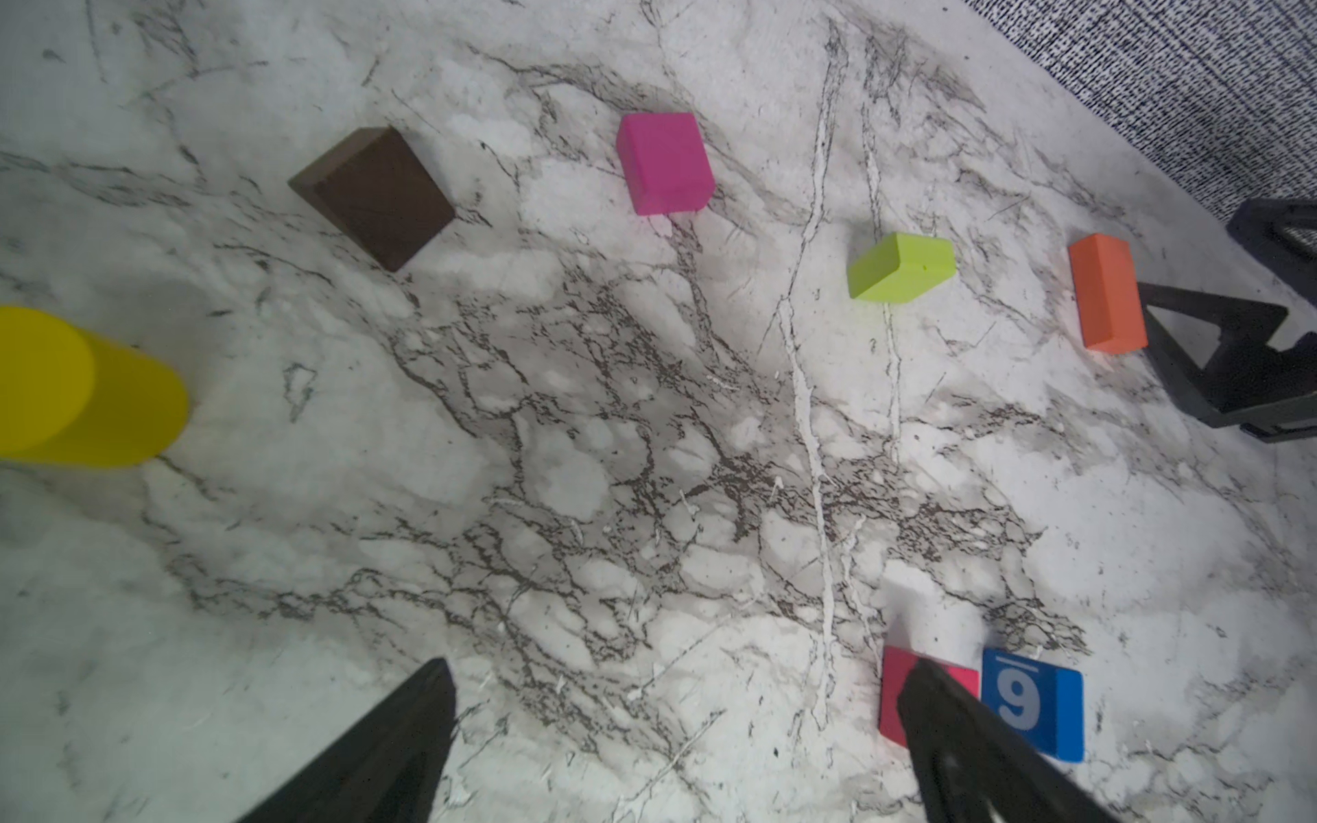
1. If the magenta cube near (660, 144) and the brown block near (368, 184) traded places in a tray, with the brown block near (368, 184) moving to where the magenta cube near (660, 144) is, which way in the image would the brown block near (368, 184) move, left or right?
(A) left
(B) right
B
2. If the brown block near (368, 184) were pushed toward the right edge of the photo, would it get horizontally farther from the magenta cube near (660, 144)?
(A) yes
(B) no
B
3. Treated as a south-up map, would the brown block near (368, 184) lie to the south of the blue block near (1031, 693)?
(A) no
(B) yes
B
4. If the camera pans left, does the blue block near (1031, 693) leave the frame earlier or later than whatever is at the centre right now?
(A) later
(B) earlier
B
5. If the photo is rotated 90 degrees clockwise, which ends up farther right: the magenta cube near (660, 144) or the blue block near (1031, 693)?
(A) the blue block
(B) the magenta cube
B
